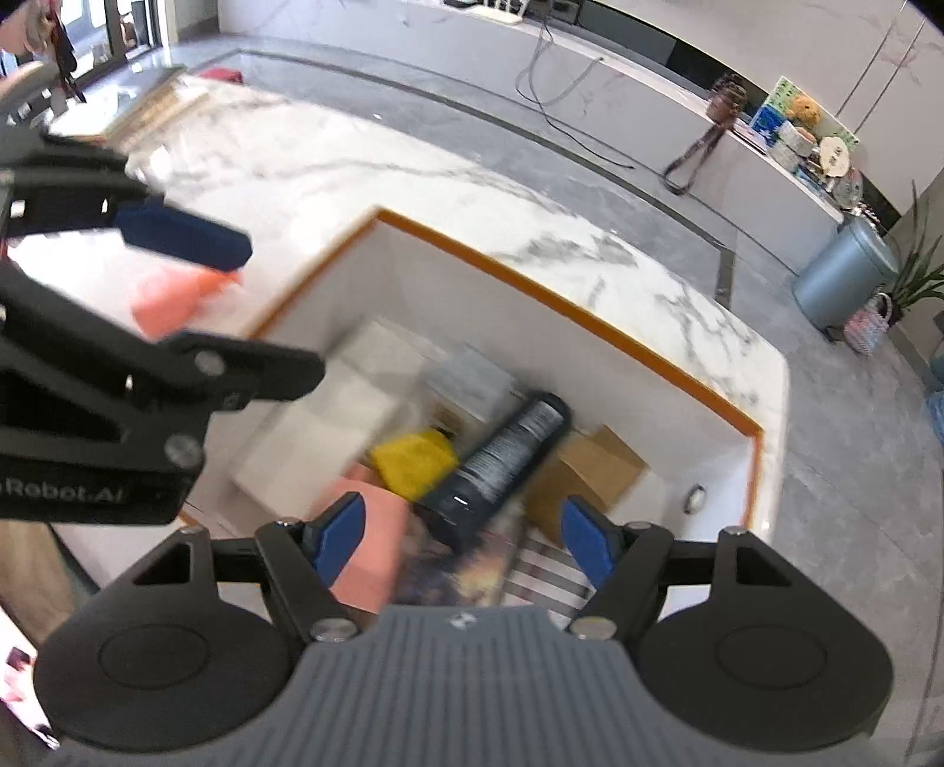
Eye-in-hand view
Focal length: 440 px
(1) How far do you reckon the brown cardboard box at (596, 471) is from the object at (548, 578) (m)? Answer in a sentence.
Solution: The vector from the brown cardboard box at (596, 471) to the object at (548, 578) has a length of 0.080 m.
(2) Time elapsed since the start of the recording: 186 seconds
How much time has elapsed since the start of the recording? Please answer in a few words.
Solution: 186 seconds
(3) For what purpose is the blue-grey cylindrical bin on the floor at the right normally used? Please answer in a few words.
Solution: Holding rubbish
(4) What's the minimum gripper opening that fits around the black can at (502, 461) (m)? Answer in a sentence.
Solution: The width of the black can at (502, 461) is 0.041 m.
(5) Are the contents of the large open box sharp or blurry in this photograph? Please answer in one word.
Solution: Blurry
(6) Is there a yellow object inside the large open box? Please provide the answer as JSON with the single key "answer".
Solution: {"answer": "yes"}
